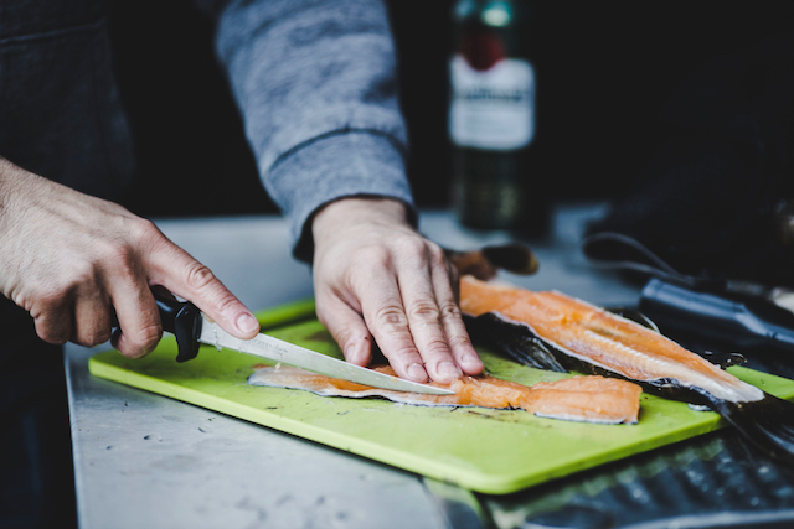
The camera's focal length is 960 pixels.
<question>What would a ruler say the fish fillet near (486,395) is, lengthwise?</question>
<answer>234 millimeters</answer>
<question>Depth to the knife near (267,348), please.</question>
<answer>624 millimeters</answer>
